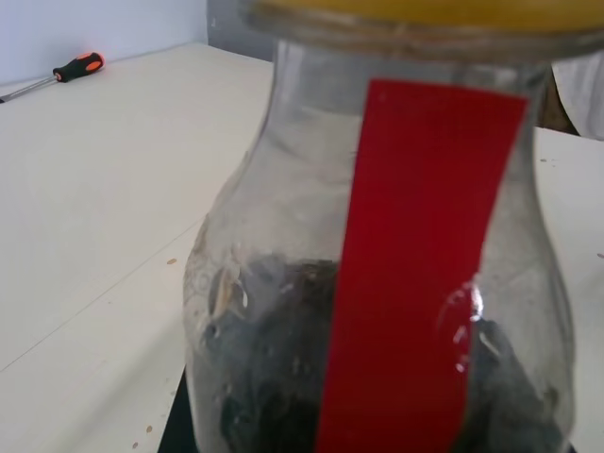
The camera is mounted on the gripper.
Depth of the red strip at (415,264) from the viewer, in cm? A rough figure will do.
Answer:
8 cm.
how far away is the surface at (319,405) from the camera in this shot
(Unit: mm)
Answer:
83 mm.
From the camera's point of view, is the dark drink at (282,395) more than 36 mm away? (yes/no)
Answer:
Yes.
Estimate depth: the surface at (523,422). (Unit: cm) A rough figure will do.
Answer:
11 cm.
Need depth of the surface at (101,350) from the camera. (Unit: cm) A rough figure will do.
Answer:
20 cm.
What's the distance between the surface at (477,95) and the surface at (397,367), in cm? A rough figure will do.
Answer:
6 cm.
